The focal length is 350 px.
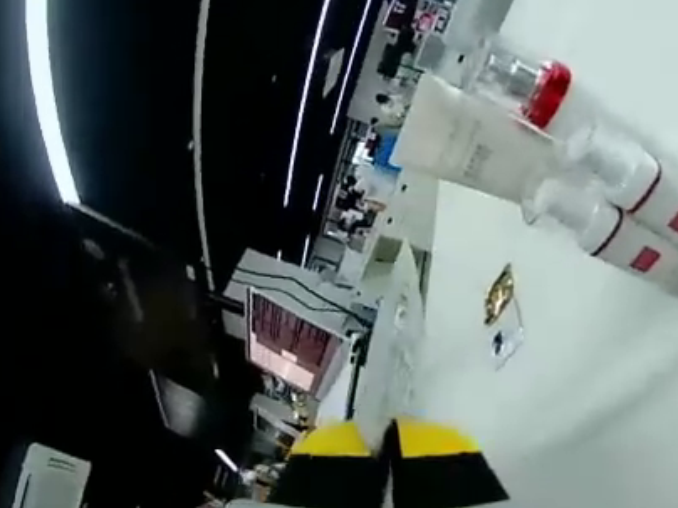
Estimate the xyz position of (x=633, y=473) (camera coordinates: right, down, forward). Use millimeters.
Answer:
(162, 127, 117)

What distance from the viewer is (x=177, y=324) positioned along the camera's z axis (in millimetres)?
687

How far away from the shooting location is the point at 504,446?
0.879 ft

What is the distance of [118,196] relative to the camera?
2.281 metres

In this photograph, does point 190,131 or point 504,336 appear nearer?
point 504,336

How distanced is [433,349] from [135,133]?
2.524 meters

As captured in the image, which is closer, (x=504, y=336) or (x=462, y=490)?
(x=462, y=490)

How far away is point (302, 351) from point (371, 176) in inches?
96.16

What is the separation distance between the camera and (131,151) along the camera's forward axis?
2226mm

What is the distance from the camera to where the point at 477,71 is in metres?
0.154

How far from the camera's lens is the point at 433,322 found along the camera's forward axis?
2.128ft

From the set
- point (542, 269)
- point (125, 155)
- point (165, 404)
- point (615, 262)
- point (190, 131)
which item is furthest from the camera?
point (190, 131)

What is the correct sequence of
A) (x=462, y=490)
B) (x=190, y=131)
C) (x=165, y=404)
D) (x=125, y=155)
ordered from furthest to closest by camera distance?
(x=190, y=131) → (x=125, y=155) → (x=165, y=404) → (x=462, y=490)

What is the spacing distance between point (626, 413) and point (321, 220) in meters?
5.612

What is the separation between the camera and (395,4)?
374.8 centimetres

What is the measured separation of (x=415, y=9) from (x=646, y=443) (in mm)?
4874

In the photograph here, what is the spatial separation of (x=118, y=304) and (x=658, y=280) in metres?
0.920

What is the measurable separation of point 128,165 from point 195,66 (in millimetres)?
939

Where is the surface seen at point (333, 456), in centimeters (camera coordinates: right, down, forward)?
(-0.3, 5.4, 8.3)

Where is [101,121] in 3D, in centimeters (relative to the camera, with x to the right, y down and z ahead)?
(-157.4, -84.8, 179.7)

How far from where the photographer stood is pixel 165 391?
4.488 ft

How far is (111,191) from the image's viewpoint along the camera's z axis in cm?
218.5

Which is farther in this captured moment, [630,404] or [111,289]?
[111,289]
